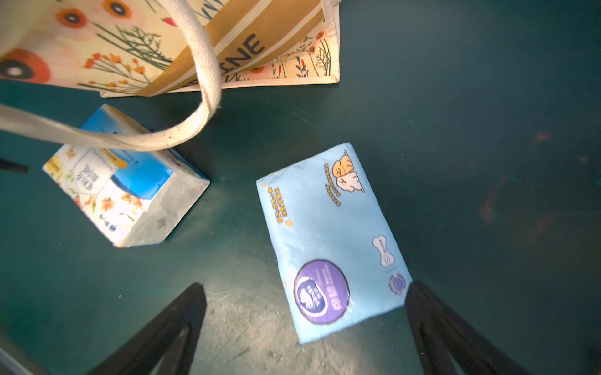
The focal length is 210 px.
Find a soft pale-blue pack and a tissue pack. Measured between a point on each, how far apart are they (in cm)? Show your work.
Soft pale-blue pack: at (345, 275), depth ≈ 17.4 cm
Tissue pack: at (134, 192), depth ≈ 20.2 cm
Gap in the image plane ≈ 20.6 cm
Depth gap = 20.2 - 17.4 = 2.8 cm
Straight-line distance = √(gap in the image plane² + depth gap²) = √(20.6² + 2.8²) = 20.8 cm
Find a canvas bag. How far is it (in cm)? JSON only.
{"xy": [117, 47], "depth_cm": 15.2}
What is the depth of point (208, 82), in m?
0.151
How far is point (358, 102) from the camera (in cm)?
27.6
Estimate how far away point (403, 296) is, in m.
0.166
